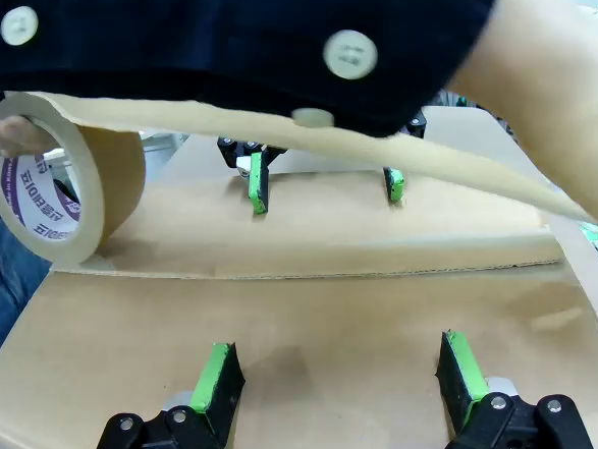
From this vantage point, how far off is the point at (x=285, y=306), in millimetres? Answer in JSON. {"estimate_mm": 179}
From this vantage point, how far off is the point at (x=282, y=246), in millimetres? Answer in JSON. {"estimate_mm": 229}
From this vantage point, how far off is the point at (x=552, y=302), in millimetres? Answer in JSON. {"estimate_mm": 155}
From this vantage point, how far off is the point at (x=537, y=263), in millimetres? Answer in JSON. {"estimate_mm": 184}
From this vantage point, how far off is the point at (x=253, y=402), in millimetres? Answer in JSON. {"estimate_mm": 136}
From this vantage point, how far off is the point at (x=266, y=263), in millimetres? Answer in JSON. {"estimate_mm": 218}
